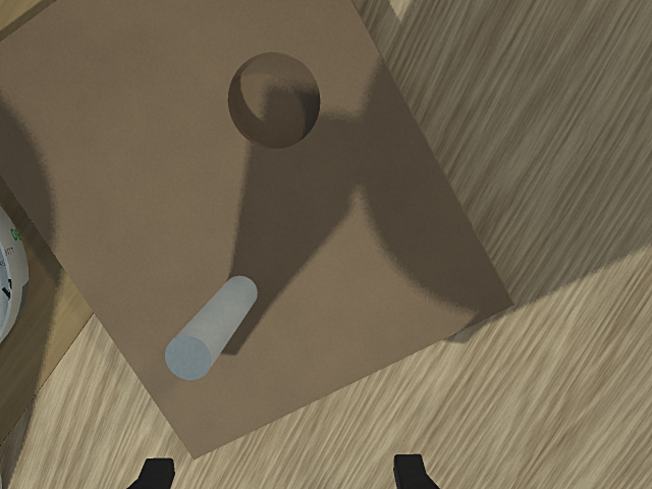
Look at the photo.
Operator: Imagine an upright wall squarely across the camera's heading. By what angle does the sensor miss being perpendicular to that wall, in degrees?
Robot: ~14°
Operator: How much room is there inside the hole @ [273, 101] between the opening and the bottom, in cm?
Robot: ~0.6 centimetres
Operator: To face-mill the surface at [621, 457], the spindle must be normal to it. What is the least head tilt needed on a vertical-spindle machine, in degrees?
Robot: ~0°
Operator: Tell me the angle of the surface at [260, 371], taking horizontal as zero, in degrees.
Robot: ~0°
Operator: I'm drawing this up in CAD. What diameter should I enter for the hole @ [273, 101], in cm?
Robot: ~2.9 centimetres
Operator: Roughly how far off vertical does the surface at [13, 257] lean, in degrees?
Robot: ~9°
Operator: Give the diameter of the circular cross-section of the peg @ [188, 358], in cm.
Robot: ~1.2 centimetres
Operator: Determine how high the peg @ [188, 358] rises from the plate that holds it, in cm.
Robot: ~5.0 centimetres
